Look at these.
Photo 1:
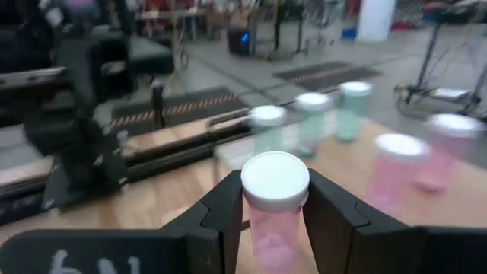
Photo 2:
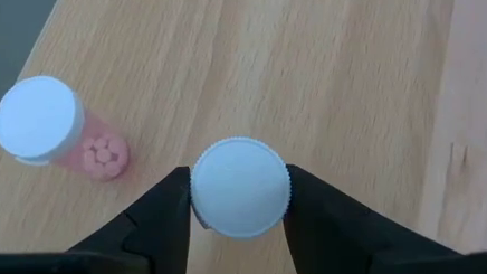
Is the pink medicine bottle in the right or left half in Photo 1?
right

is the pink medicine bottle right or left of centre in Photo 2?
left

